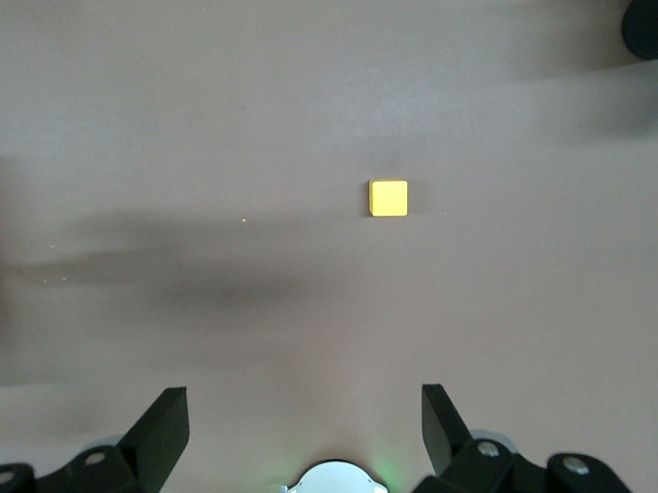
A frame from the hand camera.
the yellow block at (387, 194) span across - 5.4 centimetres
